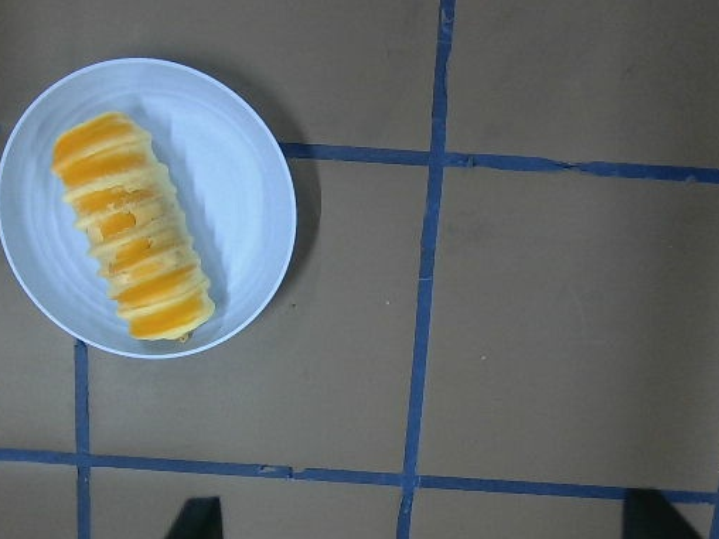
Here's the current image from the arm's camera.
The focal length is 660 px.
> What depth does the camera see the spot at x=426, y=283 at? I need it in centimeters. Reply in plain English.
The estimated depth of the spot at x=426, y=283 from the camera is 46.9 cm.
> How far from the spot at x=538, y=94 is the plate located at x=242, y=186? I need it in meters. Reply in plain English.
As the crow flies, the plate located at x=242, y=186 to the spot at x=538, y=94 is 0.211 m.
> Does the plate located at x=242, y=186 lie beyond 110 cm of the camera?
No
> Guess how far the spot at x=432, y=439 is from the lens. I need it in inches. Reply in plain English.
Seen from the camera, the spot at x=432, y=439 lies at a depth of 19.3 in.
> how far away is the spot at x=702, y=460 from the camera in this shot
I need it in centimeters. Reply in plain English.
From the lens, the spot at x=702, y=460 is about 48.8 cm away.
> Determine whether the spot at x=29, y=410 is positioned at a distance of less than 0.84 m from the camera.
Yes
